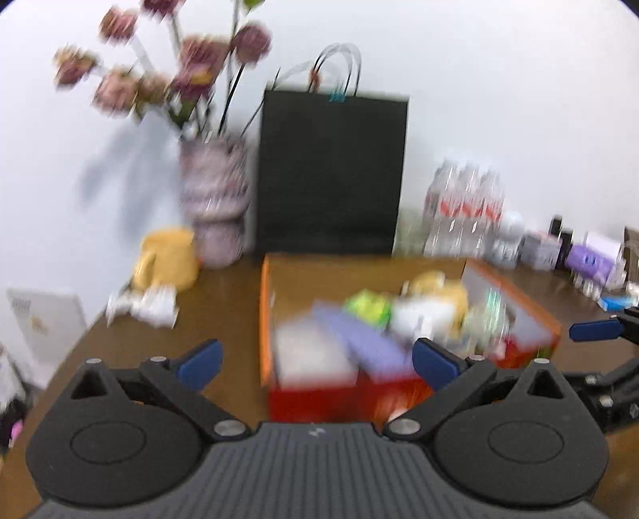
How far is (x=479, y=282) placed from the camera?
42.4 centimetres

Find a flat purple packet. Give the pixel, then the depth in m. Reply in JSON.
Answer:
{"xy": [360, 339], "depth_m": 0.285}

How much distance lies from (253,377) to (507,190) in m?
0.735

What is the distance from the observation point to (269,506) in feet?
0.123

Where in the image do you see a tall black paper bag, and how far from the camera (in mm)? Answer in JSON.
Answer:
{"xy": [332, 172], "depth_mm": 497}

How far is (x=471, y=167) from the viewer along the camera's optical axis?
23.18 inches

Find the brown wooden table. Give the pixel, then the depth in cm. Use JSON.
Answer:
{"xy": [232, 304], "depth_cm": 42.9}

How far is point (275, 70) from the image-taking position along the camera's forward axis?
1.666ft

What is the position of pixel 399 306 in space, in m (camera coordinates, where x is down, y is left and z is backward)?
(0.048, -0.100, -0.360)

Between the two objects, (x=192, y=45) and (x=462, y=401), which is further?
(x=192, y=45)

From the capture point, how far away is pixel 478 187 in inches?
23.82

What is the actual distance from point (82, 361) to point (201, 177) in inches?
13.64

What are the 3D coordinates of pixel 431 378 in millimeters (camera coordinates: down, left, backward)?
(47, -48, -116)

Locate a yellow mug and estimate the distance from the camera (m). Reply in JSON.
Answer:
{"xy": [168, 260], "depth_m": 0.426}

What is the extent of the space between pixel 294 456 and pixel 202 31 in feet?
2.316

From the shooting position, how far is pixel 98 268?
640 millimetres

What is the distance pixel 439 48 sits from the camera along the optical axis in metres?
0.499

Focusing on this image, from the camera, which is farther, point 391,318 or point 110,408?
point 391,318

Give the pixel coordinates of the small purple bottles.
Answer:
(591, 262)

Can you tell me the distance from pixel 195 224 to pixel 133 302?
0.669 feet

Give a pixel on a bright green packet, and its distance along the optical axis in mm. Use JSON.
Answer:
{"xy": [368, 308], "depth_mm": 398}

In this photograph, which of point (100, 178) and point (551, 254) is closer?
point (100, 178)

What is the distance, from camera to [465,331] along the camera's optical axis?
34.4 centimetres
